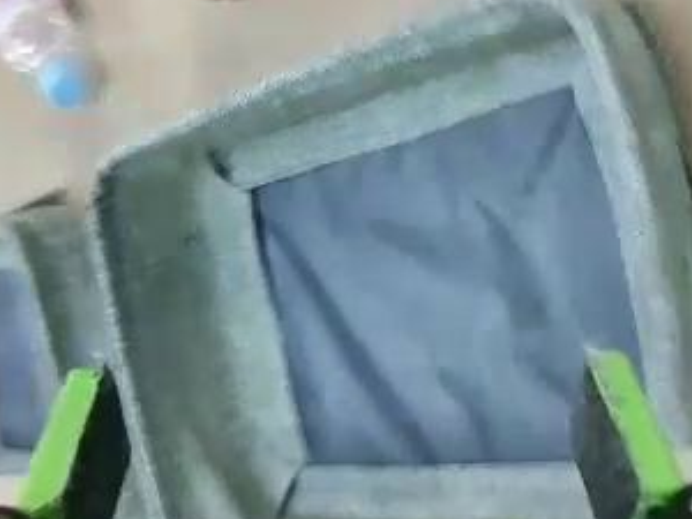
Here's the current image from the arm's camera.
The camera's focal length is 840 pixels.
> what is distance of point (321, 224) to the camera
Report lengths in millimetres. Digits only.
432
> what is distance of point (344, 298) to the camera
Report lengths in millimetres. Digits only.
429
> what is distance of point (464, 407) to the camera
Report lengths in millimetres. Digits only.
393
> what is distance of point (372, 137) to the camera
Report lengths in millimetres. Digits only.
400
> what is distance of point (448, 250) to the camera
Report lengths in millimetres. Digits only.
385
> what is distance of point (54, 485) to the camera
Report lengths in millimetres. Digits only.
112
